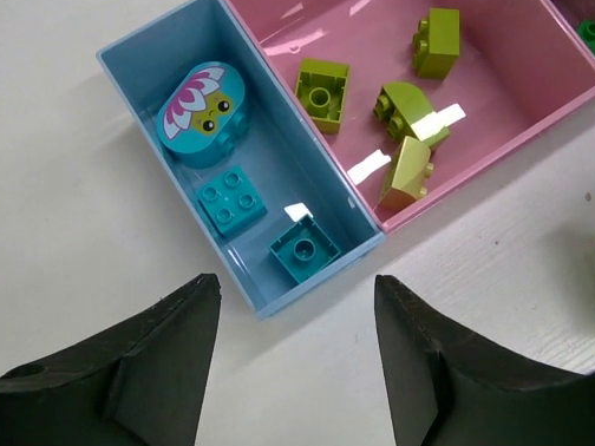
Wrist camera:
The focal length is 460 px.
**Does the wide pink bin at pixel (348, 4) fall inside a 40 cm radius around the gripper's fingertips? (yes/no)**
Yes

**Should the robot move its gripper left or right to get away from the green brick at pixel (438, 35)?**
Left

**Do the gripper's fingertips sit more than 30 cm away from the light blue bin at pixel (296, 179), measured in a straight line? (yes/no)**
No

